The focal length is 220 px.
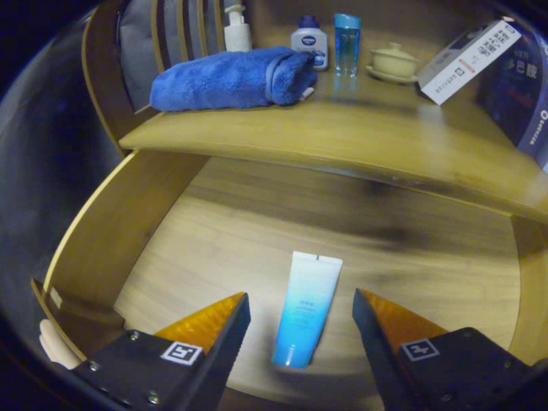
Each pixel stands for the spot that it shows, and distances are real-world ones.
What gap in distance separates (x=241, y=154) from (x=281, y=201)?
0.123 metres

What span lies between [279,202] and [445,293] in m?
0.221

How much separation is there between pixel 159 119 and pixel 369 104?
0.233 metres

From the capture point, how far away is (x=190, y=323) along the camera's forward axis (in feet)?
0.321

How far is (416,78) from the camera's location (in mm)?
229

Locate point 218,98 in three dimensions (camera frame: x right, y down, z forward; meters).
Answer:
(-0.056, -0.114, 0.181)

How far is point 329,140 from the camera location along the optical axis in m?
0.143

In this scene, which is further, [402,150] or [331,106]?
[331,106]

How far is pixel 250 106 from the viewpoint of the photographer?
0.613 feet

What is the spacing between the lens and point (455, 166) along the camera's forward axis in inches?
4.56

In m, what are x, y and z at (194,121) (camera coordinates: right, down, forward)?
(-0.079, -0.093, 0.191)

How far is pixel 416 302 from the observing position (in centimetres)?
15.6

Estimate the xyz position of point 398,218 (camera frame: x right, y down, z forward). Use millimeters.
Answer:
(138, 16, 219)

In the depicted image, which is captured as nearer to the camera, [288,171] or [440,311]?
[440,311]

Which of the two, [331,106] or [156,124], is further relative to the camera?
[156,124]

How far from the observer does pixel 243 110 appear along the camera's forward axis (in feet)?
0.633

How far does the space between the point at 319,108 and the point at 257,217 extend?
5.90 inches

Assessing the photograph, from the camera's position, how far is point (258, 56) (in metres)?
0.158

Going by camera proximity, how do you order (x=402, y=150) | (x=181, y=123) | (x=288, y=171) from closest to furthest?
(x=402, y=150) → (x=181, y=123) → (x=288, y=171)

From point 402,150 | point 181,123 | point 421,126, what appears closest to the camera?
point 402,150

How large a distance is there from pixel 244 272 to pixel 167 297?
96 millimetres

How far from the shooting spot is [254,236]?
0.777 ft

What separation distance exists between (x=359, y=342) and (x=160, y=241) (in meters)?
0.255
